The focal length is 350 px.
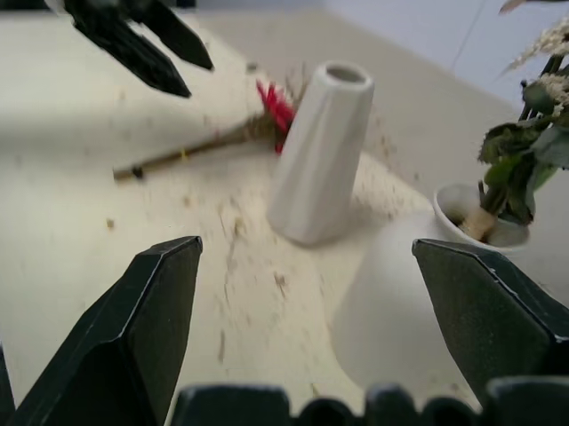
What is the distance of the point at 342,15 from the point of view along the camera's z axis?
829mm

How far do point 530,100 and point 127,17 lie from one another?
28.6 centimetres

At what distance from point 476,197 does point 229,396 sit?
0.166 meters

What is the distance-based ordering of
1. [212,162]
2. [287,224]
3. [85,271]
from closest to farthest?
[85,271], [287,224], [212,162]

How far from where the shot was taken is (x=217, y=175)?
1.178ft

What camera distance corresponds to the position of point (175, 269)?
0.263ft

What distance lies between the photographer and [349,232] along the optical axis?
33.4 cm

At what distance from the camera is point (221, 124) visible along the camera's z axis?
1.394ft

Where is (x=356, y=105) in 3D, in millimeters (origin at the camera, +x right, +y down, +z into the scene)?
(50, -70, 231)

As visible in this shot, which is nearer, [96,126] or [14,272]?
[14,272]

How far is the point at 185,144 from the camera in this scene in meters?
0.386

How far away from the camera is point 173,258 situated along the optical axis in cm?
7.9

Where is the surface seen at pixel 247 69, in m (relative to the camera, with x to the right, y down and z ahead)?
(-0.052, -0.223, 0.551)

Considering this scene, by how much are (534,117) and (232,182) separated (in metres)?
0.267

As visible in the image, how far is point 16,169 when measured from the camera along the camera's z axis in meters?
0.315

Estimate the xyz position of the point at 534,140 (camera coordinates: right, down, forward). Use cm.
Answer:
(9.3, -2.6, 12.8)

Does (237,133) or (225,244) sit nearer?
(225,244)

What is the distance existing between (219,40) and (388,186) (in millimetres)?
421

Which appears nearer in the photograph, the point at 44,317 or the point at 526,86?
the point at 526,86

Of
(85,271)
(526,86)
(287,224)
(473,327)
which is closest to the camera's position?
(473,327)

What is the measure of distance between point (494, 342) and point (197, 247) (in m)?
0.075

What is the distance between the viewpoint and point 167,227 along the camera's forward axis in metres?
0.299

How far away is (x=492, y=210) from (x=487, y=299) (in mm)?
101
